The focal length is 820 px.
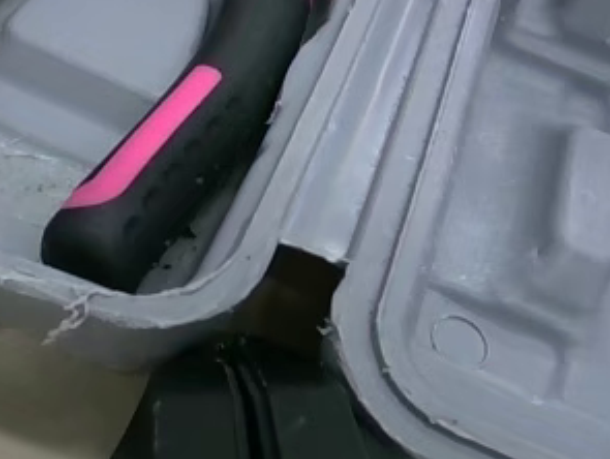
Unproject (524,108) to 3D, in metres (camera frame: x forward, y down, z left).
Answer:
(0.133, -0.018, -0.032)

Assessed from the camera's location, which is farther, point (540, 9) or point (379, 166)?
point (540, 9)

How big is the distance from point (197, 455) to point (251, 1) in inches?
2.72

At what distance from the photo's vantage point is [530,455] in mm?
82

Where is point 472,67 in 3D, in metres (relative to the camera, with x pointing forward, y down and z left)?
(0.117, -0.021, -0.022)

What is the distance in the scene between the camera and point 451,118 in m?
0.11

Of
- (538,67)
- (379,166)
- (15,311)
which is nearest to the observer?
(15,311)

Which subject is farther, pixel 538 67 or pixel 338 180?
pixel 538 67

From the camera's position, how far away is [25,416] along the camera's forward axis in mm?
89

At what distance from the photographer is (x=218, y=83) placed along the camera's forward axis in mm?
104

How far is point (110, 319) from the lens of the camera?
78 millimetres

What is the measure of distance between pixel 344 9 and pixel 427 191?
0.04 metres

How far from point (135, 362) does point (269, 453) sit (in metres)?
0.02

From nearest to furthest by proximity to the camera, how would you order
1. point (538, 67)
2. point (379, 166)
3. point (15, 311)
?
point (15, 311) → point (379, 166) → point (538, 67)

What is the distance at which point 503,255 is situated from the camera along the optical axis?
114 millimetres

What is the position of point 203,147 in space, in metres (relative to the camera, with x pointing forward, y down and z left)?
(0.099, -0.010, 0.013)

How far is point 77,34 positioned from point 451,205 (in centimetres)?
5.9

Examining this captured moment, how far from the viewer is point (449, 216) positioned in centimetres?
11.5

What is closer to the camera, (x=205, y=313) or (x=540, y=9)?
(x=205, y=313)

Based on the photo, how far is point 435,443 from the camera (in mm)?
81

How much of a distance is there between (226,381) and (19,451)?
26 mm

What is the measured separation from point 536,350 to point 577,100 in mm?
48

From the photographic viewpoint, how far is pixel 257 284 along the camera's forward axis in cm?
8.7
